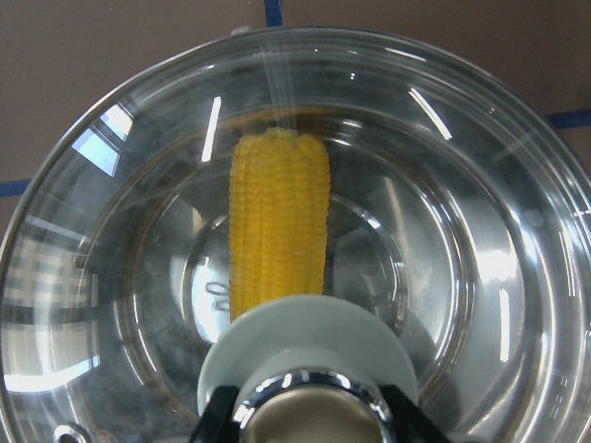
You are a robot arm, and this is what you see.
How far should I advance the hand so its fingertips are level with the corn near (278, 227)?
66 millimetres
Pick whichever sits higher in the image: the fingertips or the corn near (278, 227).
The corn near (278, 227)
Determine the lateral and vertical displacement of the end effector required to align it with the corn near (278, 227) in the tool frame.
8 millimetres left, 58 millimetres up
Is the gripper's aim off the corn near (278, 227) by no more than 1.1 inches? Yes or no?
No
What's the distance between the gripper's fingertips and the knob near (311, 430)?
31 millimetres
